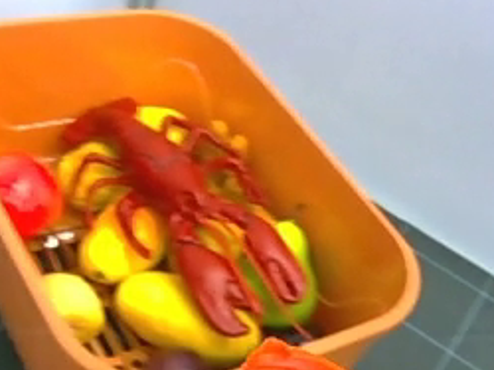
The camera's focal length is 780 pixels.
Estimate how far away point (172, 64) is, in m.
0.735
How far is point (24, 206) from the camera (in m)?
0.629
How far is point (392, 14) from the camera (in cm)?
81.2
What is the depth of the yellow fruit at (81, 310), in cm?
60.9
